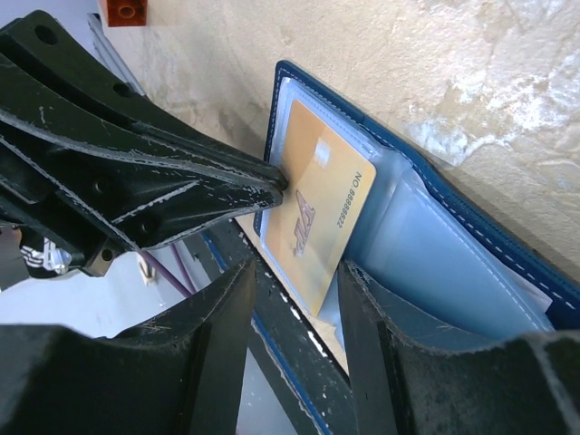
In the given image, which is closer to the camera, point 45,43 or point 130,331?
point 130,331

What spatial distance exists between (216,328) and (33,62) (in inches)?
5.08

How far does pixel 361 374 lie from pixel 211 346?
4.2 centimetres

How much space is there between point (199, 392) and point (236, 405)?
45 millimetres

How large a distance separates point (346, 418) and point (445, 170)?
16.2 cm

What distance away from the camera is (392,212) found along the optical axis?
0.387 feet

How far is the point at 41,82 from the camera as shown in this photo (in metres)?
0.140

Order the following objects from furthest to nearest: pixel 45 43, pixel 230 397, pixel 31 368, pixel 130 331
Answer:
pixel 45 43 > pixel 230 397 > pixel 130 331 > pixel 31 368

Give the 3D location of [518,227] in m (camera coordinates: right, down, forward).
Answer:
(0.058, 0.001, 0.092)

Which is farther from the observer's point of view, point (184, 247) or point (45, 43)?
point (184, 247)

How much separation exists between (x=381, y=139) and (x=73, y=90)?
0.122 metres

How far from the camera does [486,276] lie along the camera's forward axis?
0.307ft

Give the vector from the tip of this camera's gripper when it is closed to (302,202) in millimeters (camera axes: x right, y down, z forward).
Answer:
(4, -27, 6)

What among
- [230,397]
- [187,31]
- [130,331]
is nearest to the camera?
[130,331]

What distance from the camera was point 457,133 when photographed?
99mm

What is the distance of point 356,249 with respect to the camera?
137 millimetres

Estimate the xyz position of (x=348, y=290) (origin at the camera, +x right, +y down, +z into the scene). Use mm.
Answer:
(18, 23, 122)

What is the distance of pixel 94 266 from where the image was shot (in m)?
0.168

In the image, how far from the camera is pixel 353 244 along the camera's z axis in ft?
0.450

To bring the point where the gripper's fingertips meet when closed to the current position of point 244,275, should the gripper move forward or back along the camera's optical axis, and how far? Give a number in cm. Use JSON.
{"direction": "back", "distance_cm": 2.9}

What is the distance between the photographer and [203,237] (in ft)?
1.109

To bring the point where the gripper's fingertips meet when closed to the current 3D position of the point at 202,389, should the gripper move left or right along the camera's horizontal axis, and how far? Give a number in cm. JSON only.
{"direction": "left", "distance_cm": 1.8}

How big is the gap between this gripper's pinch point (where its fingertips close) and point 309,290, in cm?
2.6

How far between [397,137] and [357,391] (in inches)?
3.11

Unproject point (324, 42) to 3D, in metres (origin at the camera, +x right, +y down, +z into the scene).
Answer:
(0.010, -0.067, 0.132)

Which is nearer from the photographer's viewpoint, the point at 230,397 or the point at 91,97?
the point at 230,397

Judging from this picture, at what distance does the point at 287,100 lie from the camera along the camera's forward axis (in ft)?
0.485
